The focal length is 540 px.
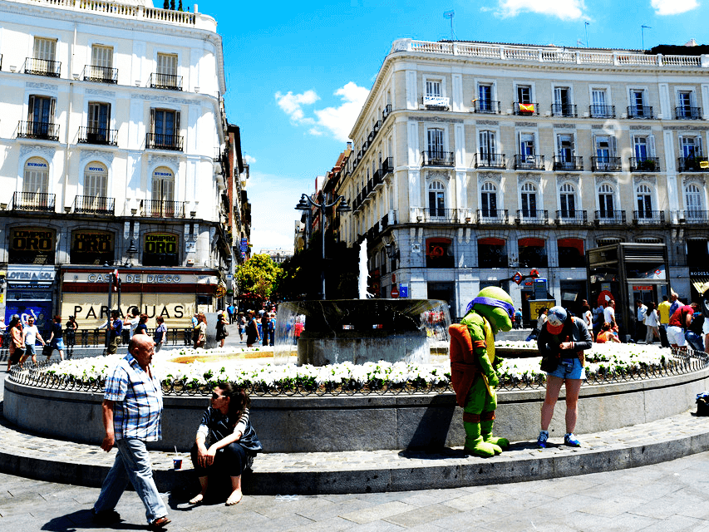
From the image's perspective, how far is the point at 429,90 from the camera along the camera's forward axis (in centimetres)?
3730

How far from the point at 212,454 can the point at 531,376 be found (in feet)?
12.0

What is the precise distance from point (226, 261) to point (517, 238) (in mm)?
25631

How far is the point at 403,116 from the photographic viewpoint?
1445 inches

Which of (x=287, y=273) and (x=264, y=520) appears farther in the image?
(x=287, y=273)

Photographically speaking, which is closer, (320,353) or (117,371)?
(117,371)

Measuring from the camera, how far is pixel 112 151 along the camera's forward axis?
31434 mm

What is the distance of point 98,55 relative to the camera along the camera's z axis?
32.3 m

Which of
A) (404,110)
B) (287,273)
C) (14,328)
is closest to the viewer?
(14,328)

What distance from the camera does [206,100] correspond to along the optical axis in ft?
109

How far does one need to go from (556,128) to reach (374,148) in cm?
1395

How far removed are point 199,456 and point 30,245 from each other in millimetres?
30463

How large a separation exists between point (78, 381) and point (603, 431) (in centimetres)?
643

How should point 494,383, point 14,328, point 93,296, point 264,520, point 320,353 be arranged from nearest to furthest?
1. point 264,520
2. point 494,383
3. point 320,353
4. point 14,328
5. point 93,296

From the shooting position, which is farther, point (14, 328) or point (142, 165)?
point (142, 165)

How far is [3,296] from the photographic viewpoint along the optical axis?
95.3 feet

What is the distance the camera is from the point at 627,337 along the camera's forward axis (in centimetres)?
1609

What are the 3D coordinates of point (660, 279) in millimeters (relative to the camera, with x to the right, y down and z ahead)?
(10832, 485, 18821)

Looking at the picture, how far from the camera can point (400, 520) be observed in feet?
14.0

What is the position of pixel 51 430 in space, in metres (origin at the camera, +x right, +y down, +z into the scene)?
(-3.74, 2.03, 6.80)

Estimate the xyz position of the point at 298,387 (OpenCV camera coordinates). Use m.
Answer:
(-0.61, 1.34, 5.95)

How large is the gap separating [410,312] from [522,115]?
33.0 m

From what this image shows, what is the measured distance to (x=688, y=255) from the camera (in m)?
38.3
